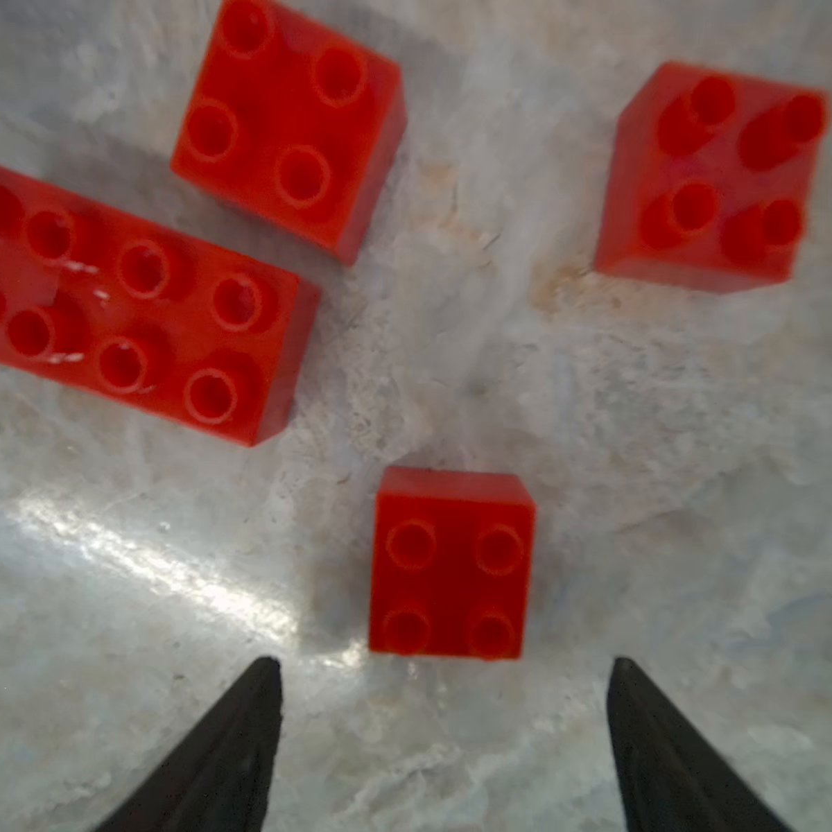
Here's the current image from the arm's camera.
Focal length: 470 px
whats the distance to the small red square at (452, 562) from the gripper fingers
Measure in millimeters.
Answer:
About 24 millimeters from the small red square at (452, 562).
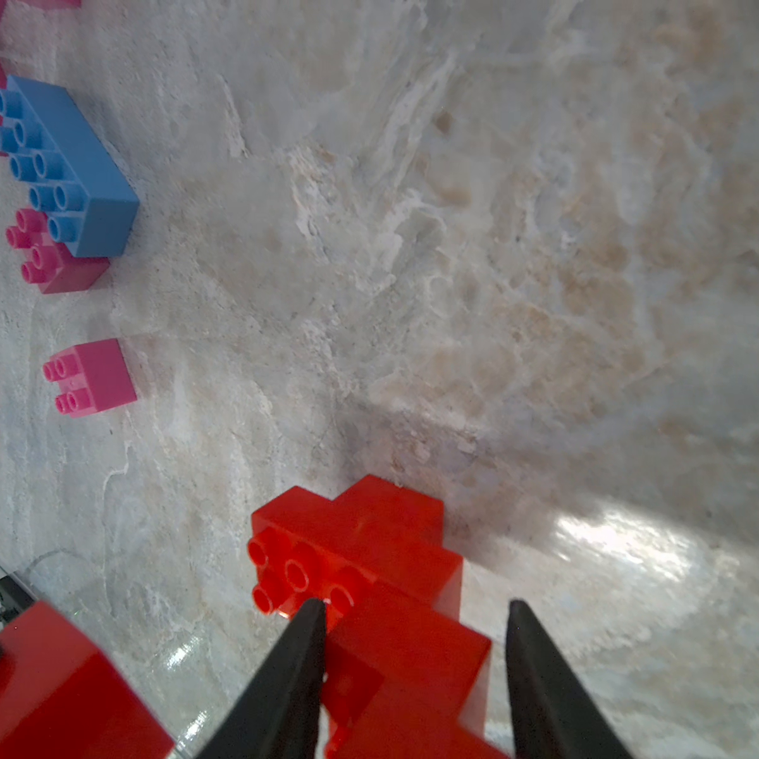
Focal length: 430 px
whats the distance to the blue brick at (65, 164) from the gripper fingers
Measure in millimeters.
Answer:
About 204 millimeters from the blue brick at (65, 164).
